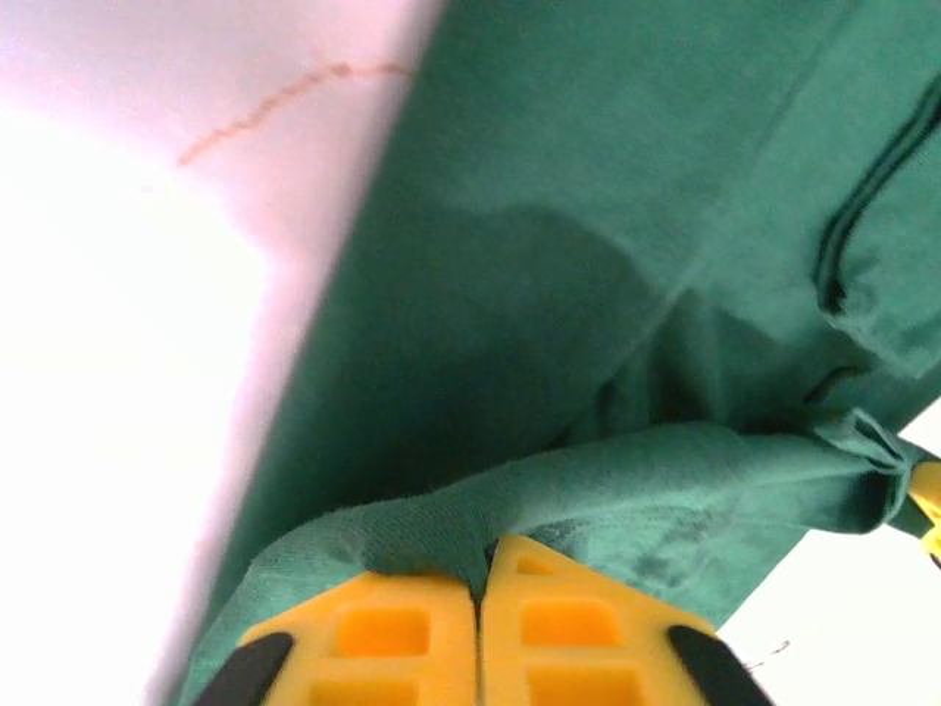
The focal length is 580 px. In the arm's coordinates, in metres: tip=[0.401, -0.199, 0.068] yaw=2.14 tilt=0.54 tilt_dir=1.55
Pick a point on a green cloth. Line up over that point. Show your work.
Green cloth: at (632, 280)
Where the gripper would land: (396, 411)
Gap right in the picture ≈ 0.057 m
Gap up in the picture ≈ 0.015 m
Picture right, in the arm's axes = (cos(yaw), sin(yaw)) = (cos(2.14), sin(2.14)) = (-0.539, 0.842)
Picture up, in the arm's axes = (-sin(yaw), cos(yaw)) = (-0.842, -0.539)
Move = gap right × picture right + gap up × picture up = 0.057 × (-0.539, 0.842) + 0.015 × (-0.842, -0.539) = (-0.043, 0.040) m
New position = tip + move = (0.401, -0.199) + (-0.043, 0.040) = (0.358, -0.159) m
Length of the move = √((-0.043)² + 0.040²) = 0.059 m
Lined up already (within 0.02 m)? 0.059 ≥ 0.02, so no
